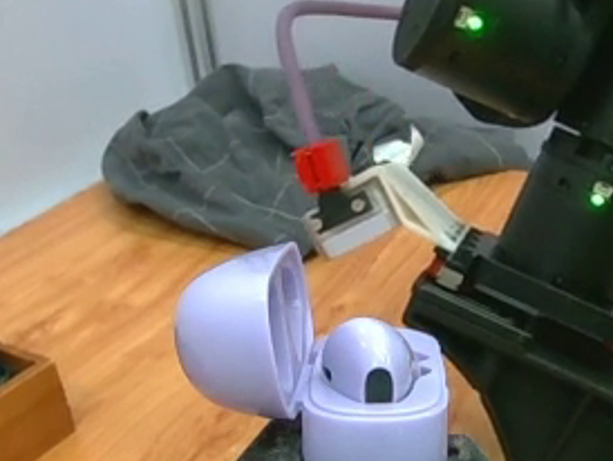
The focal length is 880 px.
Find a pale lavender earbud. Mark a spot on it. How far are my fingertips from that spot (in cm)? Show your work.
Where the fingertips would meet: pixel (376, 443), depth: about 14.9 cm
Pale lavender earbud: pixel (370, 365), depth: about 11.6 cm
Ahead = object depth - fingertip depth = 11.6 - 14.9 = -3.3 cm
Right of the fingertips: about -0.1 cm
Down from the fingertips: about -1.4 cm
Straight-line distance = sqrt(ahead^2 + right^2 + down^2) = sqrt((-3.3)^2 + (-0.1)^2 + (-1.4)^2) = 3.6 cm
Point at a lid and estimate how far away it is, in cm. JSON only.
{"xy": [244, 314], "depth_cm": 11.3}
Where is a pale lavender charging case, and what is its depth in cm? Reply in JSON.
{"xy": [374, 455], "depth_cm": 11.1}
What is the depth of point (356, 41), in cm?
87.9
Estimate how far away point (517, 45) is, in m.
0.306
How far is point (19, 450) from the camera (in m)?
0.469
